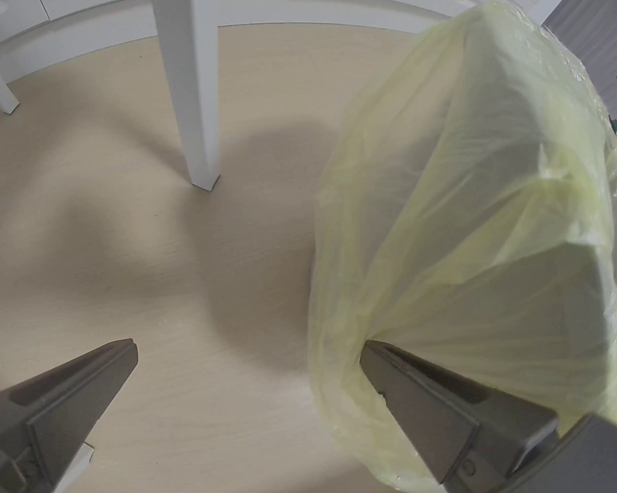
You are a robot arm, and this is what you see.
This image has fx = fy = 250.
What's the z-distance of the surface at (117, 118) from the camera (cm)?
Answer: 23.8 cm or so.
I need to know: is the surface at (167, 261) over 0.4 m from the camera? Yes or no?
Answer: no
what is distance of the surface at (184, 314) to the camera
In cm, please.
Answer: It's roughly 22.0 cm from the lens.
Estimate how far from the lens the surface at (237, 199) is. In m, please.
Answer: Roughly 0.264 m from the viewpoint.
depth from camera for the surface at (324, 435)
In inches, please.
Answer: Somewhere near 9.3 in.
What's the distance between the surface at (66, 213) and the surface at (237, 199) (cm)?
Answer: It's about 20.3 cm.
